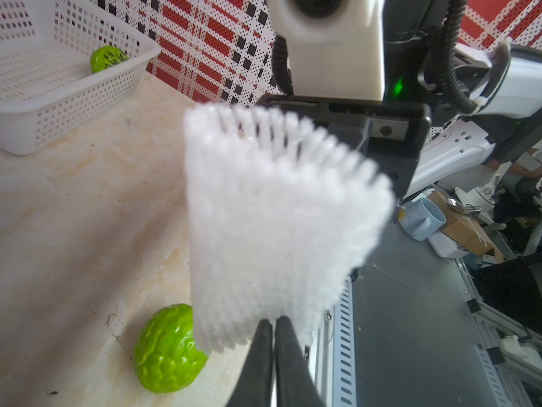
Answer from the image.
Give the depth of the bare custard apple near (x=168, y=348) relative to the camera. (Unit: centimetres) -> 21.5 centimetres
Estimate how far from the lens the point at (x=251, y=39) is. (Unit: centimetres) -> 56.8 centimetres
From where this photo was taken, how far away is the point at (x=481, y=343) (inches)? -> 20.7 inches
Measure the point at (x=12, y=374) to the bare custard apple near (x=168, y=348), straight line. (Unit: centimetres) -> 13.6 centimetres
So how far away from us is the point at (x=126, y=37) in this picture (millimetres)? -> 476 millimetres
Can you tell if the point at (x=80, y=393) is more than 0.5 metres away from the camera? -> no
